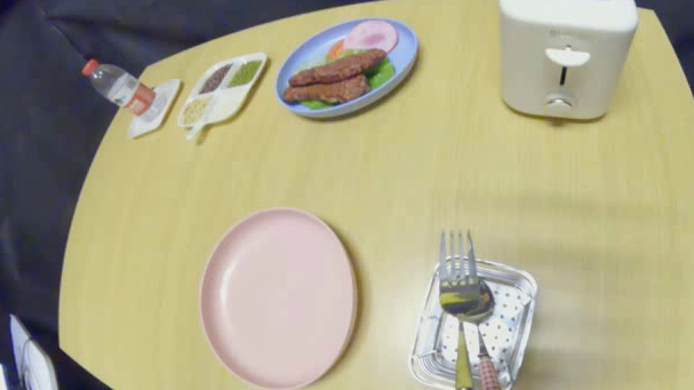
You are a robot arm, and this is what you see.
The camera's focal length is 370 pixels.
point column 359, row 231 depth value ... 38.9 cm.
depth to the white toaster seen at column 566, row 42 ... 24.7 cm.
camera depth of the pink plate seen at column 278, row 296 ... 38.7 cm.
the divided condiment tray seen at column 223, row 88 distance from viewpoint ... 58.2 cm.
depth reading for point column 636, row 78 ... 34.8 cm.
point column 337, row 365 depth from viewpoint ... 33.3 cm.
